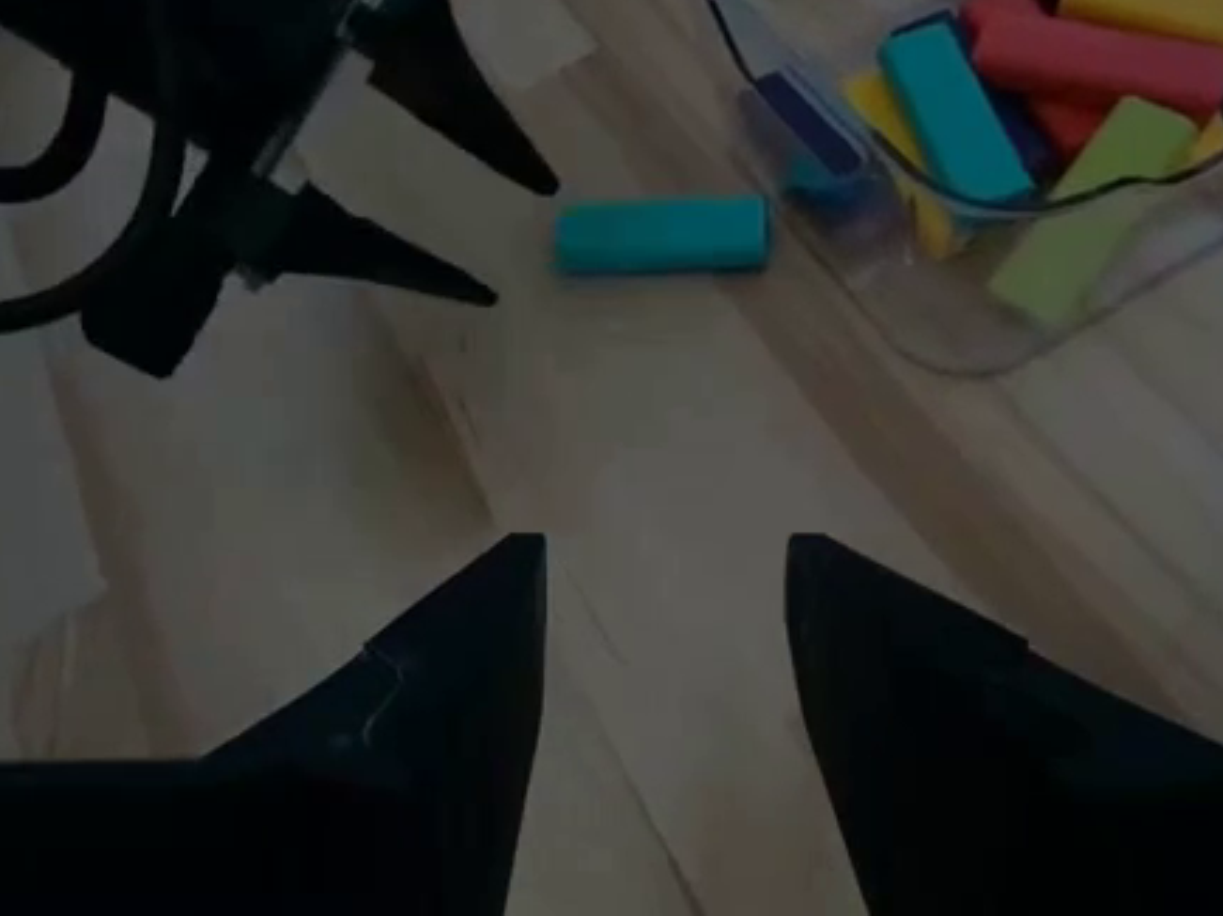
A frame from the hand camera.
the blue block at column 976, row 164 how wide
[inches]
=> 1.0 inches
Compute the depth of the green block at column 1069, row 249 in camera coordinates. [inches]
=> 11.1 inches
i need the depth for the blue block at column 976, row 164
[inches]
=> 11.3 inches
